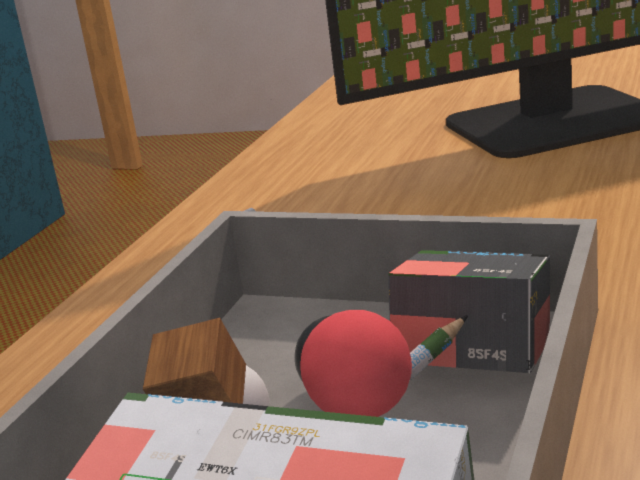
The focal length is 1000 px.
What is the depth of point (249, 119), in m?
3.569
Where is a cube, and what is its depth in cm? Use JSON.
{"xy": [196, 364], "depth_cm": 56.6}
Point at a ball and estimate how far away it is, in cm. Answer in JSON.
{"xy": [356, 364], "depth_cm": 56.9}
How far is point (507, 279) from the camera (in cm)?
63.8
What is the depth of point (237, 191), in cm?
109.1
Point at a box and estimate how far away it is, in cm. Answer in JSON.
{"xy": [481, 294], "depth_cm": 64.6}
